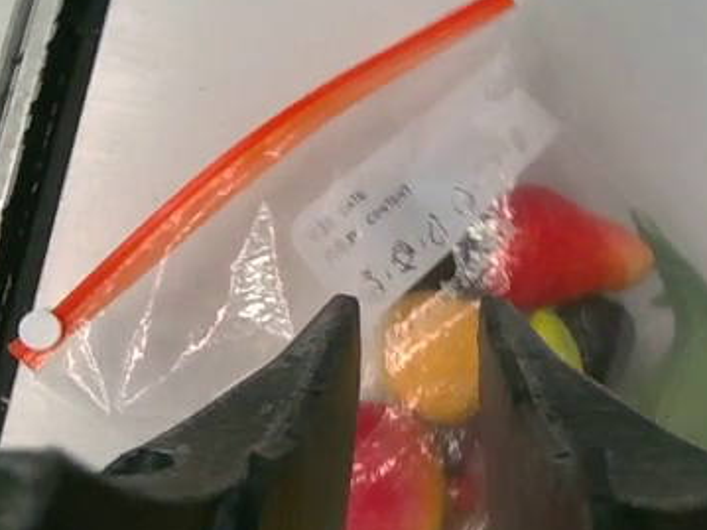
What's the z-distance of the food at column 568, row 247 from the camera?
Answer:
12.8 inches
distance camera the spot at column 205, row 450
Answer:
3.2 inches
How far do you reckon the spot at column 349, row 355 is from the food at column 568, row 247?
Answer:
8.8 inches
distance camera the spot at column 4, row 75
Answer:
14.9 inches
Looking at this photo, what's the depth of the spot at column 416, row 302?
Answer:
12.2 inches
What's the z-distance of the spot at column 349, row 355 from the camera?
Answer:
4.9 inches
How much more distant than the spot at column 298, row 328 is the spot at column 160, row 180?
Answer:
2.7 inches
